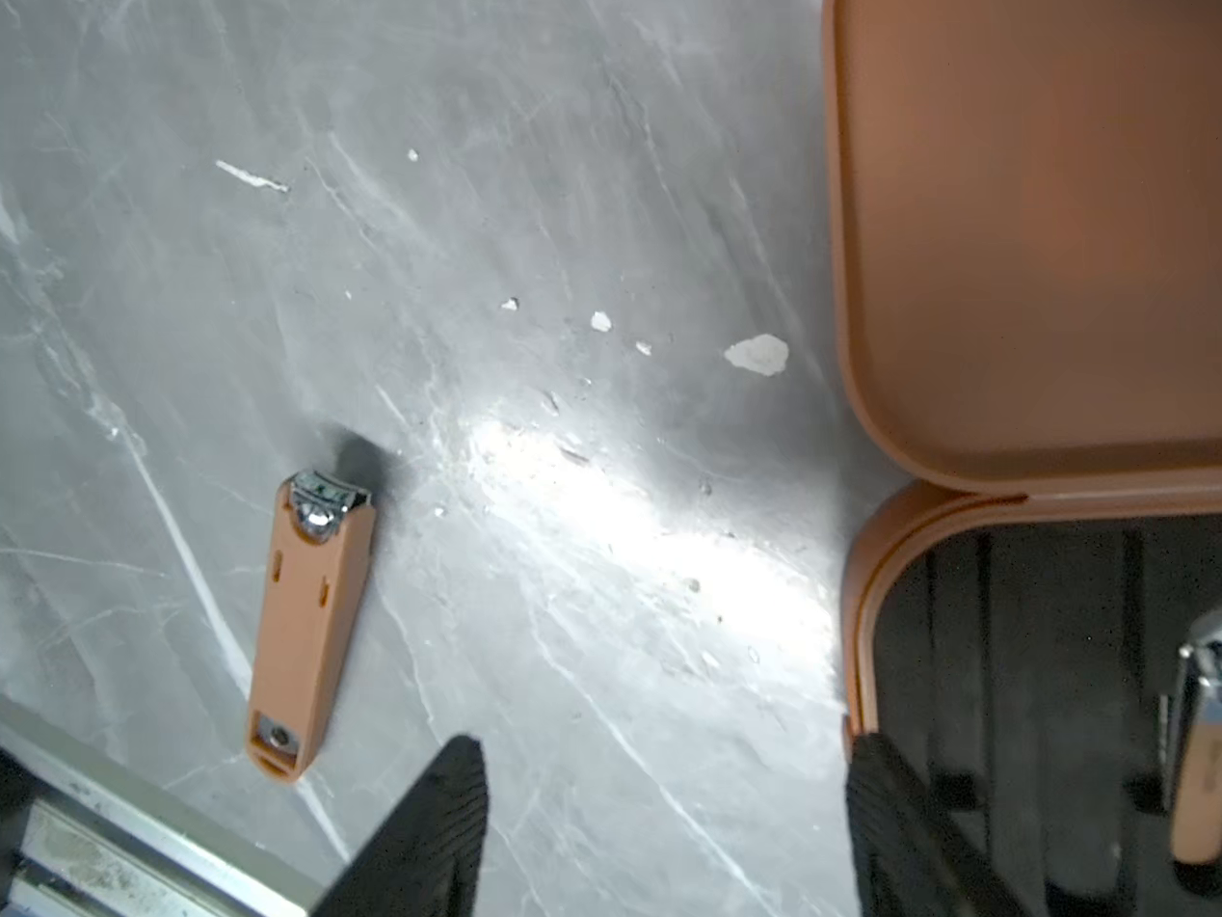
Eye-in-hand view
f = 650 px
At what distance from the camera does the brown lid appear? No need to be exact.
Answer:
around 0.11 meters
open gripper how much for the brown-handled clipper at 322,510? No need to be exact.
Answer:
around 0.02 meters
Tell me the distance between the brown lid at 1182,65 and the brown-handled clipper at 322,510. No need to be exact.
Answer:
around 0.19 meters
How long is the brown-handled clipper at 322,510 from one end to the other? No need to be exact.
Answer:
around 0.08 meters
Find the distance between the brown-handled clipper at 322,510 and the camera. No need to be exact.
Answer:
around 0.16 meters
